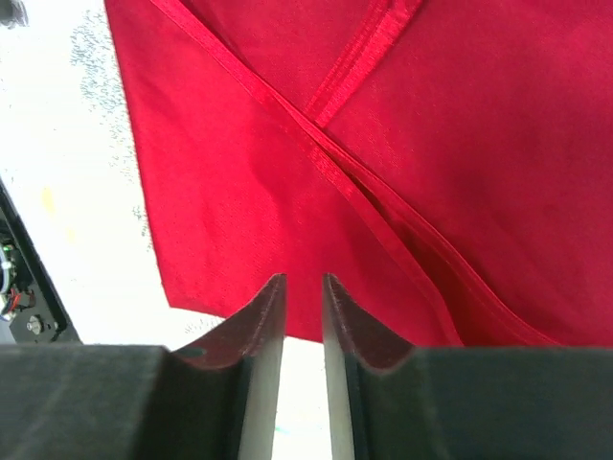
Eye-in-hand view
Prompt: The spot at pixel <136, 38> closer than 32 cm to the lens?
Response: Yes

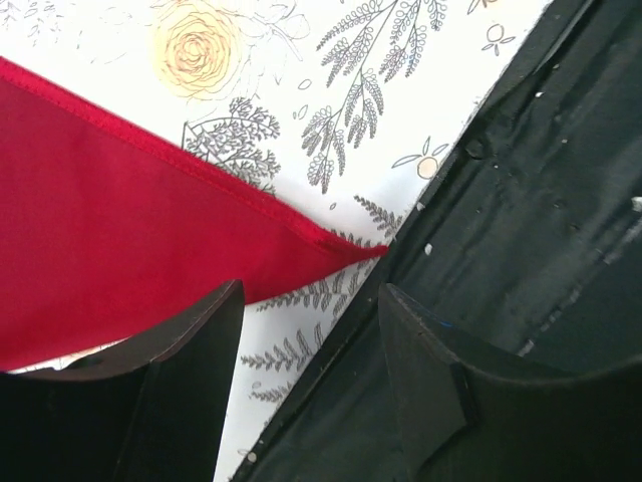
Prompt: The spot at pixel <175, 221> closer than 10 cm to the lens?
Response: No

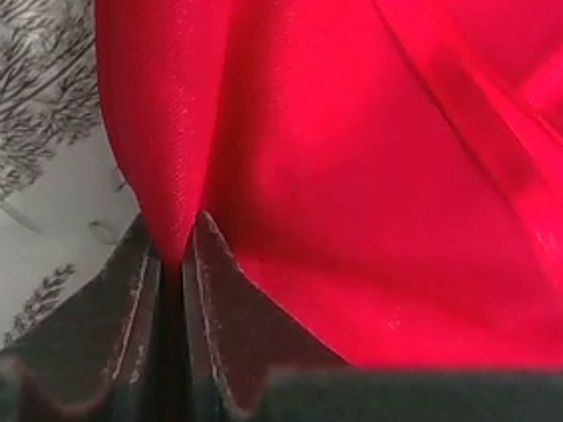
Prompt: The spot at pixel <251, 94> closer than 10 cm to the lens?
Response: No

